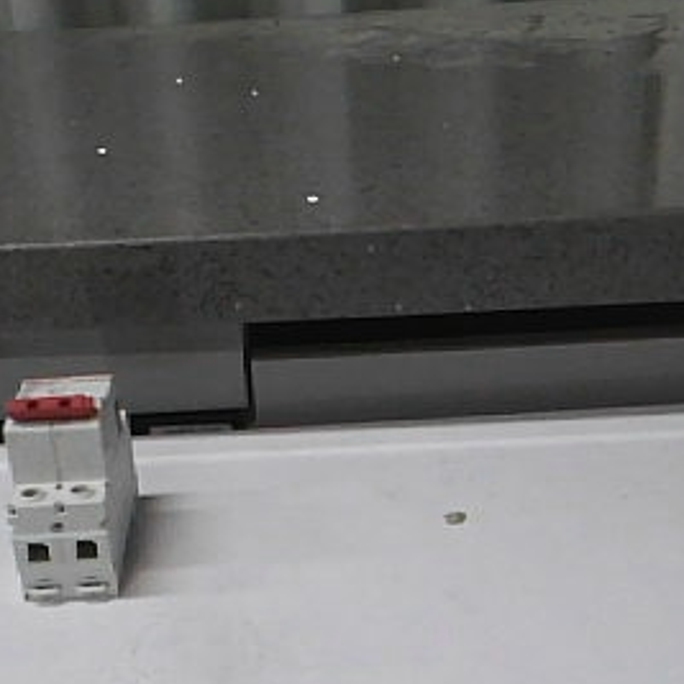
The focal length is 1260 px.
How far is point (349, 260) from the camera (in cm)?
53.6
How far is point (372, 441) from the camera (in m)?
0.571
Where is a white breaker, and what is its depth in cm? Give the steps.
Position in the image: (70, 511)
Edges: (64, 377), (78, 597)
Size in pixels = √((78 - 64)² + (597 - 377)²) = 220 px
True size ≈ 8.4 cm
Depth = focal length · true size / size in pixels = 1260 · 8.4 / 220 = 48.1 cm
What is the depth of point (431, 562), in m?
0.480
